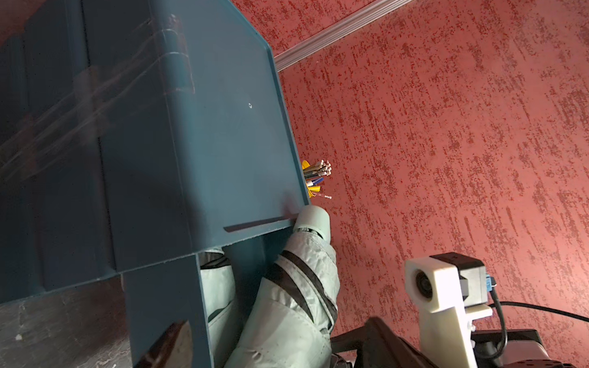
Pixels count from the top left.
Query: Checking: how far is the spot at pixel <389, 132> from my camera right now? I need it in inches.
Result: Approximately 31.2 inches.
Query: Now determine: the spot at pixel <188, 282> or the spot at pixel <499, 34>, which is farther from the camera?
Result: The spot at pixel <499, 34>.
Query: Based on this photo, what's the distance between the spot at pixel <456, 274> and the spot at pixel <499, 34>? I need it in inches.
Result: Approximately 29.9 inches.
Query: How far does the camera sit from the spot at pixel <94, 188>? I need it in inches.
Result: Approximately 6.4 inches.
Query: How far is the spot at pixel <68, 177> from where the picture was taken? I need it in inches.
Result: Approximately 6.8 inches.
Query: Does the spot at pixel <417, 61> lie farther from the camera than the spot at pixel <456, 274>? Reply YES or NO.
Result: YES.
